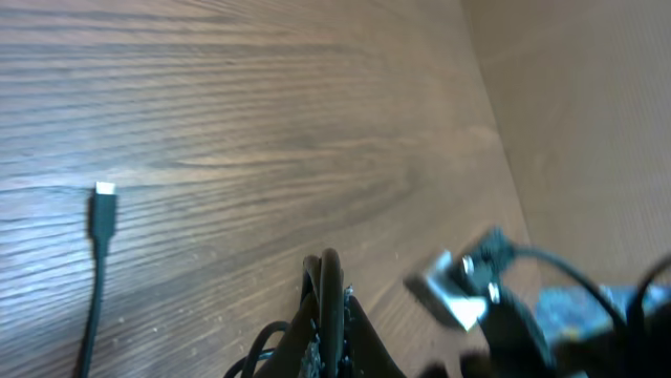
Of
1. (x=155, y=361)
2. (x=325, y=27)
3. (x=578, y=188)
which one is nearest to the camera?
(x=155, y=361)

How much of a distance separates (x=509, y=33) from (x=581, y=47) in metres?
0.160

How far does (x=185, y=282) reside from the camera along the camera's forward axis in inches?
8.45

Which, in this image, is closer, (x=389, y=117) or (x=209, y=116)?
(x=209, y=116)

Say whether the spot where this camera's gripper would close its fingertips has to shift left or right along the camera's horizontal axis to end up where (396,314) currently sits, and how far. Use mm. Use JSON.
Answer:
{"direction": "right", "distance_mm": 67}

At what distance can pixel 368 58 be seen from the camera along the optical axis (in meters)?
0.454

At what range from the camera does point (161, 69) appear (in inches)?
9.23

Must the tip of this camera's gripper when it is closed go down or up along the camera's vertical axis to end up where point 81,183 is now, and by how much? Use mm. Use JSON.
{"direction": "up", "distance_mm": 37}

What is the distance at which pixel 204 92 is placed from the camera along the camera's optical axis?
25.6 centimetres

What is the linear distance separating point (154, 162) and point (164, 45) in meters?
0.087

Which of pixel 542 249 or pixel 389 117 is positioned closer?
pixel 389 117

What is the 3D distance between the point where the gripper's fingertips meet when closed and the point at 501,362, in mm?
141

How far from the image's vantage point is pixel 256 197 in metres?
0.270

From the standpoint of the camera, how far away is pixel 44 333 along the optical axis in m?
0.161

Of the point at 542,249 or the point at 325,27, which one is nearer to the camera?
the point at 325,27

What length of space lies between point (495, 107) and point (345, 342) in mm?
937

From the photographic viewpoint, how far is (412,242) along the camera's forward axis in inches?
17.06

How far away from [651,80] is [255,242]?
0.860 metres

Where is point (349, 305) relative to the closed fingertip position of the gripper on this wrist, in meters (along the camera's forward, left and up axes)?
(-0.011, -0.004, 0.005)

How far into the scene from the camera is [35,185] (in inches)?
6.72

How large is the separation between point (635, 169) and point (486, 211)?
0.364m

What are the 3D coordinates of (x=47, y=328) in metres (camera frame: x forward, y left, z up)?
(0.162, 0.139, -0.067)

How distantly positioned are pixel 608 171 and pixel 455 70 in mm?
416

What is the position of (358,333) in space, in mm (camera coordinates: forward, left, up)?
(69, -4, -29)

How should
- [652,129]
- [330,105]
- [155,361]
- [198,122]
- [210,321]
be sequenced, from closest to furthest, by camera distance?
[155,361]
[210,321]
[198,122]
[330,105]
[652,129]

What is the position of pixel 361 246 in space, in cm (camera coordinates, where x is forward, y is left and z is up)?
(35.5, -2.5, -5.9)

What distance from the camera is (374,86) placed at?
449 mm
